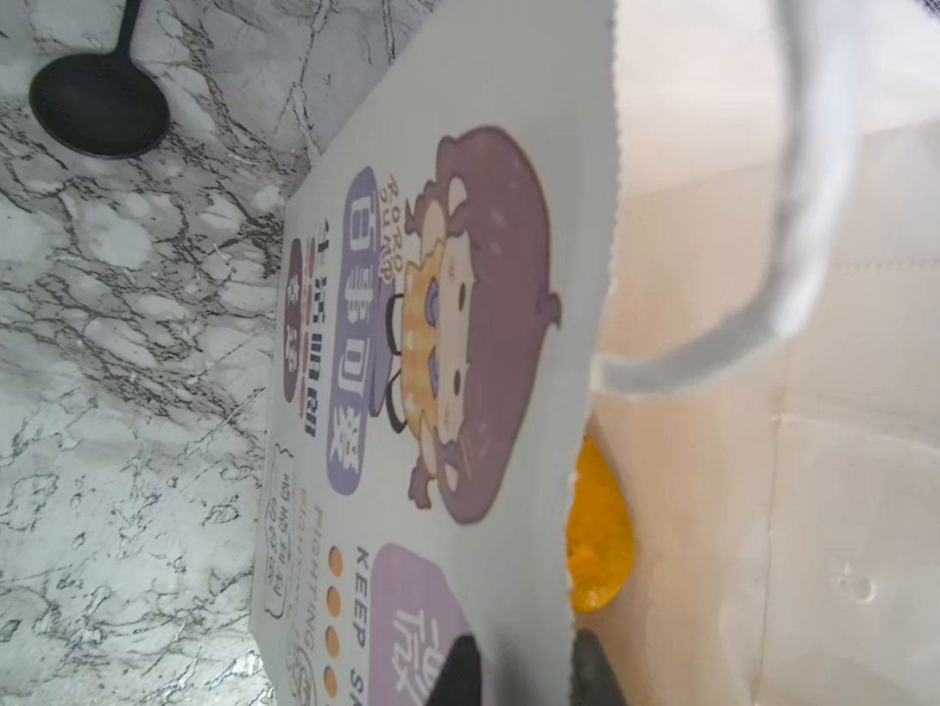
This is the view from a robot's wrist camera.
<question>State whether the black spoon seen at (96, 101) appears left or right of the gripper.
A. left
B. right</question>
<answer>A</answer>
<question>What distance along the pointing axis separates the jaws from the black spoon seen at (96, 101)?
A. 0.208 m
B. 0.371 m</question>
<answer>A</answer>
